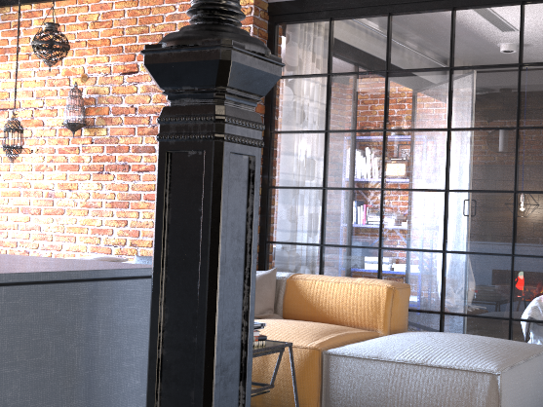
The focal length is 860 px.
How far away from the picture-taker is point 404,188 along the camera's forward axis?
538 cm

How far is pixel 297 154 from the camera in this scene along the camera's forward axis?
5.79 m

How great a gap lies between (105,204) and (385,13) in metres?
2.46

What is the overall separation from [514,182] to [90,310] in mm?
3714

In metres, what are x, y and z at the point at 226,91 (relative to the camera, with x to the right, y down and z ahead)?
(-0.08, -0.20, 1.57)

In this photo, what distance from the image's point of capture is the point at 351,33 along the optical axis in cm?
562

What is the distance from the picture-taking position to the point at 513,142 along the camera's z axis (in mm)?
5023

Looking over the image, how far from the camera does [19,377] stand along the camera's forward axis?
5.26 feet

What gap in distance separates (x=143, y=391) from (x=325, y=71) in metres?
4.07

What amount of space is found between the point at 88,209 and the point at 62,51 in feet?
3.83

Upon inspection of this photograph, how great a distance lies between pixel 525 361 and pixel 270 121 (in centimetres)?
257

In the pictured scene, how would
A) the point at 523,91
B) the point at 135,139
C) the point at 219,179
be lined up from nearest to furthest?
the point at 219,179 → the point at 523,91 → the point at 135,139

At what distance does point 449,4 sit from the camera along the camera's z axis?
5.25 metres

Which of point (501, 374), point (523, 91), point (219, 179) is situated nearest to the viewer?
point (219, 179)

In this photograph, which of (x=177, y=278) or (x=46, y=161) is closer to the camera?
(x=177, y=278)

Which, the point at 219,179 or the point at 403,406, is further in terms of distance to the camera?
the point at 403,406

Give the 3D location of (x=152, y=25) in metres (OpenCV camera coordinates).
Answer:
(-0.84, -1.27, 6.23)

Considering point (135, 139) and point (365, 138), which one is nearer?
point (365, 138)

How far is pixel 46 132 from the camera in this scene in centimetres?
673

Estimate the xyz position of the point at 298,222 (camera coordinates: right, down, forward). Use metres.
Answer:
(0.18, 0.13, 5.77)

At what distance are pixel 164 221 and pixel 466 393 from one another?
8.25 feet

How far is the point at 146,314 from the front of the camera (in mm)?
1902

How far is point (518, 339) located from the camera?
4.96 m
